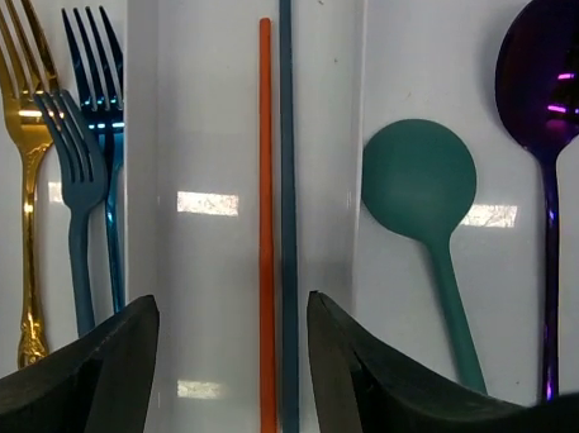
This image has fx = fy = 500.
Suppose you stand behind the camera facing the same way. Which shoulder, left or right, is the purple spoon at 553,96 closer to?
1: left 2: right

2

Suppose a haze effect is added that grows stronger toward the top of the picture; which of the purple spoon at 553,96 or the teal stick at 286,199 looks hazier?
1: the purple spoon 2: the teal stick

1

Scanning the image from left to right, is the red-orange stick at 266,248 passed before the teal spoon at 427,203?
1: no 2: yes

2

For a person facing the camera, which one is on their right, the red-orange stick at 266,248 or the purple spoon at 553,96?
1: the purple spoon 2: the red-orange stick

2

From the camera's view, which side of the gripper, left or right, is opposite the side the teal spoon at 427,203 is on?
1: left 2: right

1

